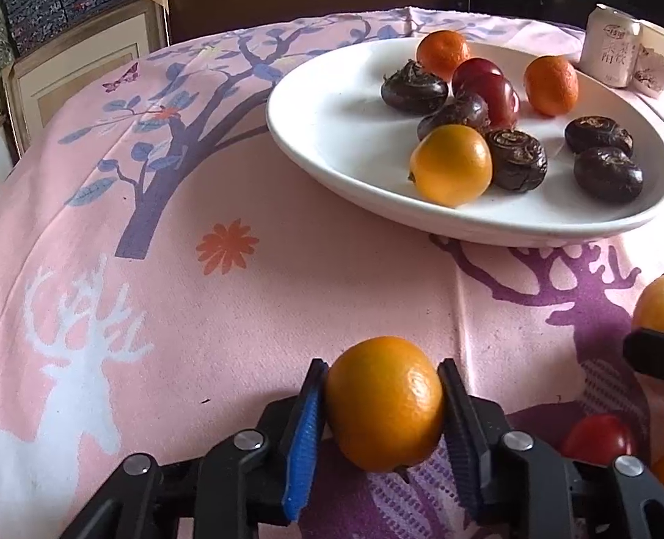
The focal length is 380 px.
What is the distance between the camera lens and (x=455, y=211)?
12.4 cm

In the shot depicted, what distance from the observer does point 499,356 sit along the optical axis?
0.129 meters

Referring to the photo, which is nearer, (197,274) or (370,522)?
(370,522)

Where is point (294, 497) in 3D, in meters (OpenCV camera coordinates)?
(-0.010, 0.048, 0.070)

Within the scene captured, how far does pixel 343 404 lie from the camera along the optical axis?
97mm

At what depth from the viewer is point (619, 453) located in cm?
8.0

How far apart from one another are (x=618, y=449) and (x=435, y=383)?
6.5 cm

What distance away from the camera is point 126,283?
17.3 centimetres

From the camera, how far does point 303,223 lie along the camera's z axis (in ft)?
0.602

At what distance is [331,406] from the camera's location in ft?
0.333

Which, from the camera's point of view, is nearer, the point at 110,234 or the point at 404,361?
the point at 404,361

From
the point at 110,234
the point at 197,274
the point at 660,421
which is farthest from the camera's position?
the point at 110,234

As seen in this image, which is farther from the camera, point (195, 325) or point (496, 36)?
point (496, 36)

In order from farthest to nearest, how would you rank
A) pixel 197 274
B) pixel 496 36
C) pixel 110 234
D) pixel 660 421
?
pixel 496 36 > pixel 110 234 > pixel 197 274 > pixel 660 421

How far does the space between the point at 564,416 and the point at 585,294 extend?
0.060 metres

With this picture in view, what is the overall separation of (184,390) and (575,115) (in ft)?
1.007

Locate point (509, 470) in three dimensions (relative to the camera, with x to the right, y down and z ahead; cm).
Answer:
(3.7, 4.4, 6.7)

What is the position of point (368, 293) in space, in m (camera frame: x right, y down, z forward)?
(0.015, 0.010, 0.154)

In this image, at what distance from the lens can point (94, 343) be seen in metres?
0.151

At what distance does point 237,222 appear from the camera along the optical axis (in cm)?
18.9

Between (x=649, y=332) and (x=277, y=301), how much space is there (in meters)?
0.144

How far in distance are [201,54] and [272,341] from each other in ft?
1.319

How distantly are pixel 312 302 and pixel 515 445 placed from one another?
10.0cm
